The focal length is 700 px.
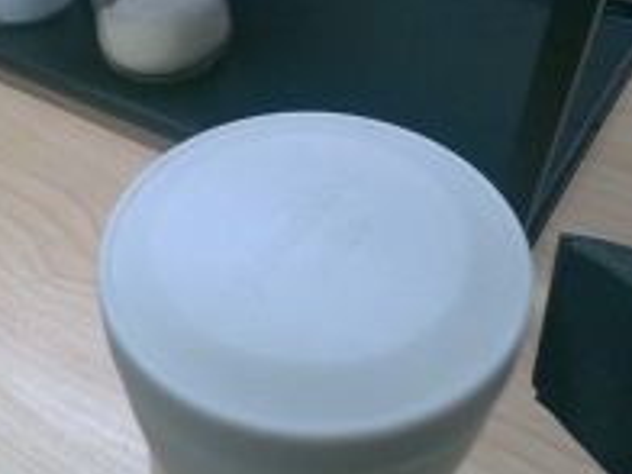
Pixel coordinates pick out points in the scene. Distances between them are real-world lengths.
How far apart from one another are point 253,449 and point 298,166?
4.4 centimetres

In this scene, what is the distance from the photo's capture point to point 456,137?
31.5cm

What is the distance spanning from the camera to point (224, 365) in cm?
8.5

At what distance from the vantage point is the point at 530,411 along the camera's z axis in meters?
0.243

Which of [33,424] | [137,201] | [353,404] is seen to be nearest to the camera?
[353,404]

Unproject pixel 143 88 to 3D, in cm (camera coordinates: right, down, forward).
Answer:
(-8.5, -7.4, 33.8)

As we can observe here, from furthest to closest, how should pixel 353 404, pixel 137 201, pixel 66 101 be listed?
1. pixel 66 101
2. pixel 137 201
3. pixel 353 404

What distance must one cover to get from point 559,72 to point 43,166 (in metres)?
0.227

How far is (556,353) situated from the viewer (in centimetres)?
10.4

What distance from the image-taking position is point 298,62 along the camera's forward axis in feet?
1.158

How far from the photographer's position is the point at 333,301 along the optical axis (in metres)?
0.091

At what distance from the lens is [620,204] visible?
31.0cm

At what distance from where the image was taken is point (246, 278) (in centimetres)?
9.3

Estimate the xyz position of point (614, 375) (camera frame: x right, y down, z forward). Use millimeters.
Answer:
(35, 17, 93)

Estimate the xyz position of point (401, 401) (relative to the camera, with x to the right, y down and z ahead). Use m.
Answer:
(0.009, 0.018, 0.082)

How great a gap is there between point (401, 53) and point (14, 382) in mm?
239

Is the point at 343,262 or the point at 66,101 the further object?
the point at 66,101

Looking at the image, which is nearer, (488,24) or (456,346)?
(456,346)

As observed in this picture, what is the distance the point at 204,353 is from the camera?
86 mm

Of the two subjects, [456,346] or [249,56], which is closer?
[456,346]

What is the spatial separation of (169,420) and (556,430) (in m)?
0.182

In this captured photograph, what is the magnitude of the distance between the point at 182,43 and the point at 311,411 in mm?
280

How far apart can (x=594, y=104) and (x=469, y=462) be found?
0.181 m
